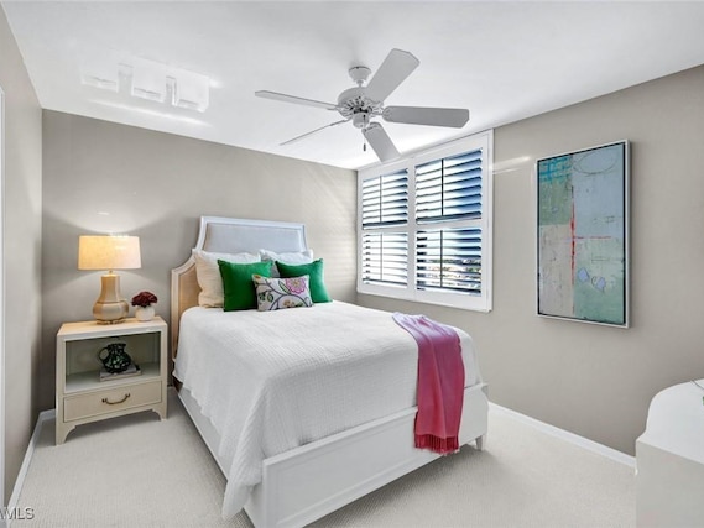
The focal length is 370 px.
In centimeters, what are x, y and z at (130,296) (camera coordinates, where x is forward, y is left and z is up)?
(315, 194, -28)

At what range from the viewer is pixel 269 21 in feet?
5.70

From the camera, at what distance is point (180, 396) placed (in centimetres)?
306

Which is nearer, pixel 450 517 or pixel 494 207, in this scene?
pixel 450 517

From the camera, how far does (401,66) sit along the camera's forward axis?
66.0 inches

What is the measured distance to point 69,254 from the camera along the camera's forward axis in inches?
114

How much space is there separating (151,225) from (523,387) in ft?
11.4

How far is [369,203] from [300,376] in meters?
3.21

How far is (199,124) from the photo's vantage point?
310 centimetres

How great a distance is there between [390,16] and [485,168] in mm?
1842

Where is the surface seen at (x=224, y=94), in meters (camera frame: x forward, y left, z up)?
(2.51, 0.89, 1.18)

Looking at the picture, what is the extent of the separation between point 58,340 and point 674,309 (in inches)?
155

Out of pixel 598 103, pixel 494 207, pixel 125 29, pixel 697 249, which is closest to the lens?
pixel 125 29

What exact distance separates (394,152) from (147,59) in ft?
5.19

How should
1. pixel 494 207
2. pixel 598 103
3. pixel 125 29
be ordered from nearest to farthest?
pixel 125 29
pixel 598 103
pixel 494 207

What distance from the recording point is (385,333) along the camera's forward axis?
221 cm

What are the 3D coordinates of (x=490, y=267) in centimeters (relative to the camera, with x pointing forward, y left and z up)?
(319, -120, -3)

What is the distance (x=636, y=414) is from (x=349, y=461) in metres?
1.90

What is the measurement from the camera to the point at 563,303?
2686 millimetres

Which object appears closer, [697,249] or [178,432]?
[697,249]

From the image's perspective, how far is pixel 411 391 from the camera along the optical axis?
2.09 metres

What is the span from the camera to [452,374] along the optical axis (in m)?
2.24

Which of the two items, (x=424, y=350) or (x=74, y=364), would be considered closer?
(x=424, y=350)
